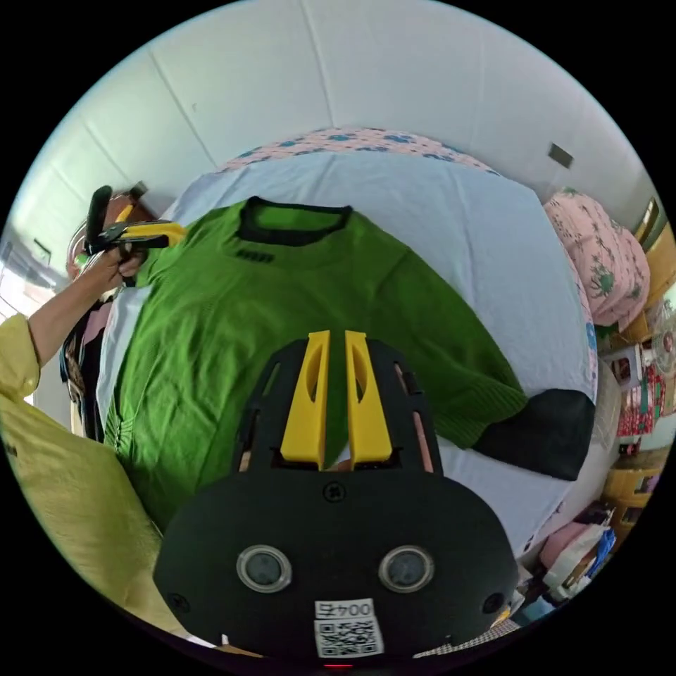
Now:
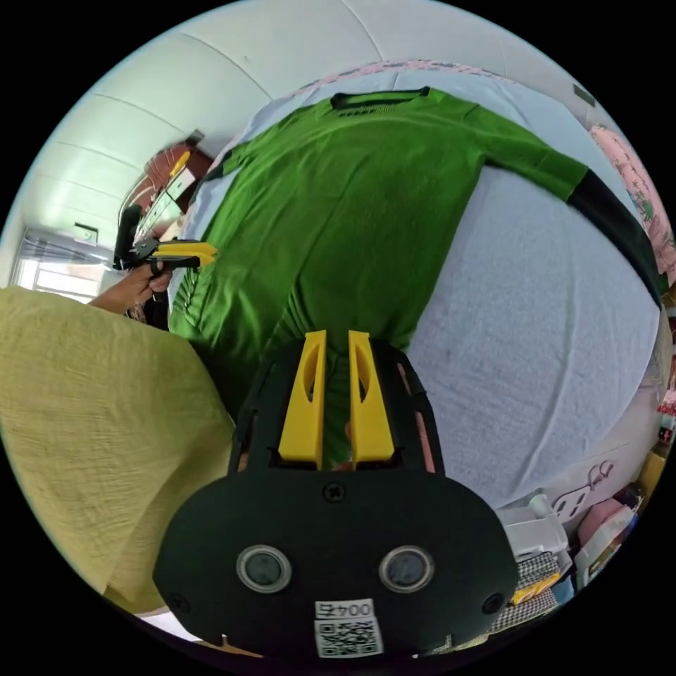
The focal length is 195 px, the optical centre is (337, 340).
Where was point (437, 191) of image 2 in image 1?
hidden
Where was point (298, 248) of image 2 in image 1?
[191, 474]
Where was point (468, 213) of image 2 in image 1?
hidden
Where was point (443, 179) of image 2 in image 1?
hidden
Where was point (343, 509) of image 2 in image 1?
on the gripper
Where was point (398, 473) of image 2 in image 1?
on the gripper
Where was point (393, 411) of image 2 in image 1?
on the gripper
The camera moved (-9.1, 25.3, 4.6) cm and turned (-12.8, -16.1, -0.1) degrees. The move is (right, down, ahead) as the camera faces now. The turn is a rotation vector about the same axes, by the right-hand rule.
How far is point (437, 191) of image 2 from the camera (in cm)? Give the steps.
In image 1: hidden, so can't triangulate
Estimated depth: about 16.3 cm
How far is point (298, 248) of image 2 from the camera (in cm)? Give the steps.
In image 1: (191, 474)
Lens distortion: too large to triangulate
Estimated depth: about 23.1 cm
